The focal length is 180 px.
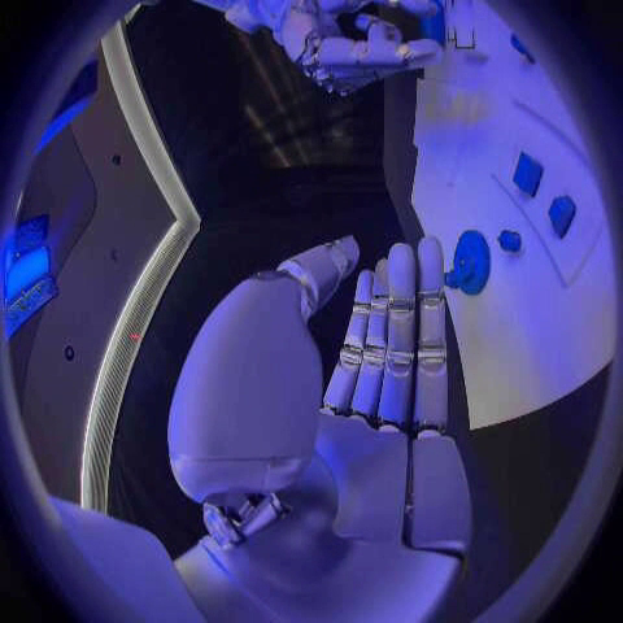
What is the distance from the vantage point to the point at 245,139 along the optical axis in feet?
3.065

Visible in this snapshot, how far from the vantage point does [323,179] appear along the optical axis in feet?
3.489

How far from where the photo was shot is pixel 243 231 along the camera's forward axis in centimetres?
108.4

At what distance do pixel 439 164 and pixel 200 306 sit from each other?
1122mm

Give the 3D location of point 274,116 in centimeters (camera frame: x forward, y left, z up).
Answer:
(79.7, 23.5, 94.7)

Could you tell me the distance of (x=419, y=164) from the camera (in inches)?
10.33

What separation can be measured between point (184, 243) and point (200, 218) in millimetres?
275

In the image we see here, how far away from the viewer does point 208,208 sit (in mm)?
1421

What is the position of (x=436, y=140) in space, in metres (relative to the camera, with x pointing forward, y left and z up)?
(0.175, -0.184, 0.204)

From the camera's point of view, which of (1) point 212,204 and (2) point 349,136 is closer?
(2) point 349,136

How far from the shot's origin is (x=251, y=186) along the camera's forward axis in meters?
1.206

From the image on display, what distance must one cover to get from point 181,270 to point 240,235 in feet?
1.881

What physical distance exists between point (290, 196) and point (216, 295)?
0.714 m

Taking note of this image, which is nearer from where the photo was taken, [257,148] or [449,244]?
[449,244]

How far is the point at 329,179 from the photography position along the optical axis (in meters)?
1.055

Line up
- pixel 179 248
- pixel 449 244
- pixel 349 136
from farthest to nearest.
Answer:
pixel 179 248 → pixel 349 136 → pixel 449 244

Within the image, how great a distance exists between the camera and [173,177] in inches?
44.23

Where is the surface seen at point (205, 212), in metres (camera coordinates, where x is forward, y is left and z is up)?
(1.406, 1.036, 0.766)

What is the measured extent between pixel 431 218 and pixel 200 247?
145.7 centimetres

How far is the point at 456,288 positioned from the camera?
19.5 cm

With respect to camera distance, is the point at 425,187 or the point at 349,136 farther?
the point at 349,136

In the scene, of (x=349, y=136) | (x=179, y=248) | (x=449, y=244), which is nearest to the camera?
(x=449, y=244)

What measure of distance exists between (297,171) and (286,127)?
0.858 ft
